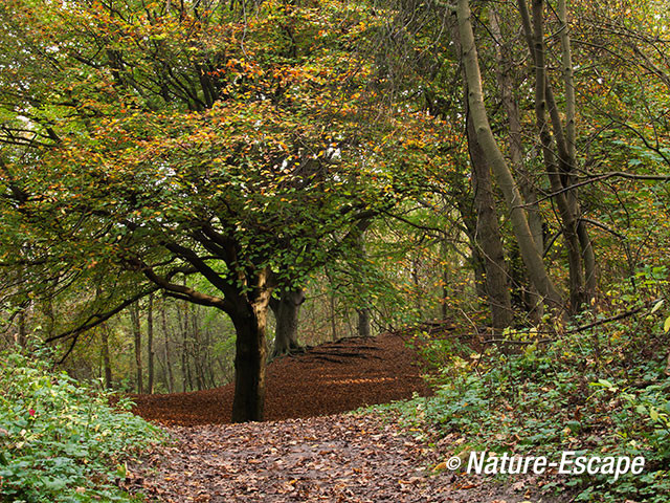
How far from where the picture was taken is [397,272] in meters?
13.8

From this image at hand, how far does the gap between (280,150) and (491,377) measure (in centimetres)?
568

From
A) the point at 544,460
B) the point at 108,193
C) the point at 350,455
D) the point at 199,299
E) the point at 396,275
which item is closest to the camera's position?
the point at 544,460

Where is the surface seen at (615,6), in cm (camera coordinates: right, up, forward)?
(388, 339, 682)

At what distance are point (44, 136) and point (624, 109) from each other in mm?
11785

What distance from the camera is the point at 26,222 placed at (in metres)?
9.36

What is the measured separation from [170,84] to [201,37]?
4.29m

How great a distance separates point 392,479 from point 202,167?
7132mm

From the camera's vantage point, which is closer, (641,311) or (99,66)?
(641,311)

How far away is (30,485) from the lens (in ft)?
10.6

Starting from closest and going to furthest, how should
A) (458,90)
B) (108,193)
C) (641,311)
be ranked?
(641,311) → (458,90) → (108,193)

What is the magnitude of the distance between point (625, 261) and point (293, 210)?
6499 mm

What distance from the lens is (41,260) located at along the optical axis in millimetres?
10172

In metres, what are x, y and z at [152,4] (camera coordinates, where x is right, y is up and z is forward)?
(-3.78, 5.10, 10.18)

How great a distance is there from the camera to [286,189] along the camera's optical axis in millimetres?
9727

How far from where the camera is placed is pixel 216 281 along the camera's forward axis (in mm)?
11797

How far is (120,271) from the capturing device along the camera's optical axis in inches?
424

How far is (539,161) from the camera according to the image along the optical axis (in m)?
9.61

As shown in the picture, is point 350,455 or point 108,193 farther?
point 108,193

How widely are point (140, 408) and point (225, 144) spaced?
27.8ft

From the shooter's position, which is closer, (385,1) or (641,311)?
(641,311)

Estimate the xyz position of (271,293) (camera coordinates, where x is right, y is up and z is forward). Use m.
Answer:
(-1.56, -1.04, 12.12)

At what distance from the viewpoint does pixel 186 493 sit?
4926mm
